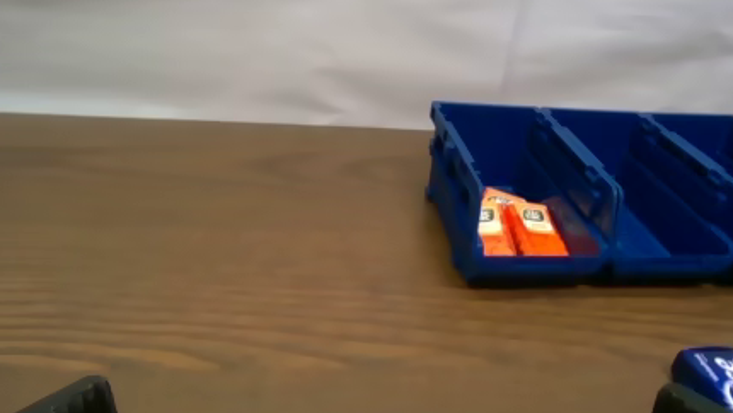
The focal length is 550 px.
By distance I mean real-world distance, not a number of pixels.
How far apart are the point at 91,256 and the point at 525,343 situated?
0.30 metres

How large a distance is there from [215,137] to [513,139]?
29.4 cm

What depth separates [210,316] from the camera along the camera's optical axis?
0.34 meters

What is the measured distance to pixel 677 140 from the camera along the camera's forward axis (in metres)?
0.44

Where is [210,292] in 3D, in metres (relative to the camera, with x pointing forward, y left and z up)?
(0.362, 0.102, -0.056)

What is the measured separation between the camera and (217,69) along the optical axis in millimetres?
567

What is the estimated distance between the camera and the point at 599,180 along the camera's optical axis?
0.38m

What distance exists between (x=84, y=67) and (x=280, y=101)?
0.648 ft

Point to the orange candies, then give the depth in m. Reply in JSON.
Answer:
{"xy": [522, 227], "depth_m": 0.410}

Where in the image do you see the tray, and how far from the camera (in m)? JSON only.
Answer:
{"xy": [675, 265], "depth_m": 0.385}

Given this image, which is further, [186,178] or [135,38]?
[135,38]

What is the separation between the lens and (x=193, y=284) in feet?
1.21

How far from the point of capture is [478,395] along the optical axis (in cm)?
30.7

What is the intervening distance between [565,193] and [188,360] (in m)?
0.29

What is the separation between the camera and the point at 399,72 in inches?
22.95

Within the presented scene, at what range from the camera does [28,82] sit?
22.10 inches

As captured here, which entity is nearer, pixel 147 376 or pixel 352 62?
pixel 147 376

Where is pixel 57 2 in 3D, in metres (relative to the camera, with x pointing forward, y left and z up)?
(0.524, 0.293, 0.193)
